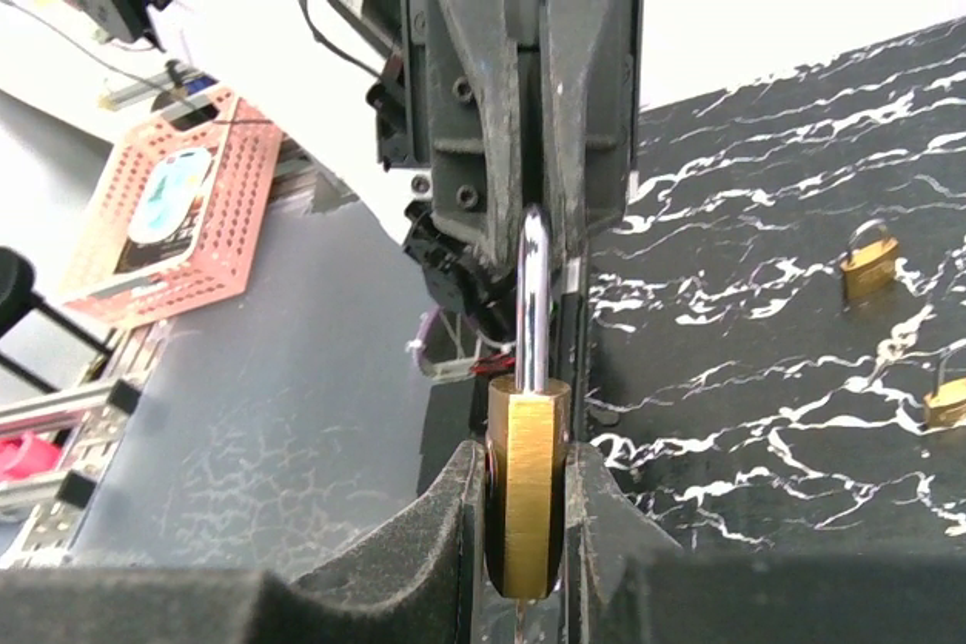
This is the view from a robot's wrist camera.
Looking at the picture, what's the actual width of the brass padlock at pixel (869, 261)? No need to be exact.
~4 cm
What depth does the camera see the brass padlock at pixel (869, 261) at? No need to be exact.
~43 cm
